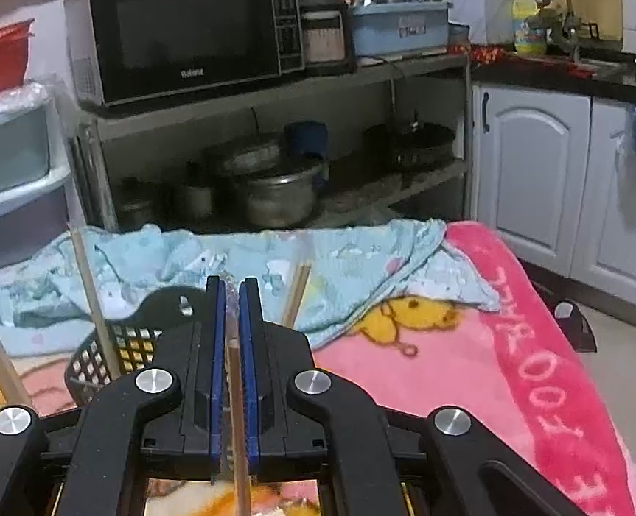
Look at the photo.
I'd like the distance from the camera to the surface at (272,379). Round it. About 9 centimetres from the camera.
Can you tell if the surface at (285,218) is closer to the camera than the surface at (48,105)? No.
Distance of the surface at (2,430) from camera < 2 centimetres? No.
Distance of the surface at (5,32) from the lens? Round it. About 70 centimetres from the camera.
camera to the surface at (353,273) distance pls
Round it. I'd say 61 centimetres.
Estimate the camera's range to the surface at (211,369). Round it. Maybe 9 centimetres.
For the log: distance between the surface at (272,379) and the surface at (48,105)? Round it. Just about 86 centimetres.
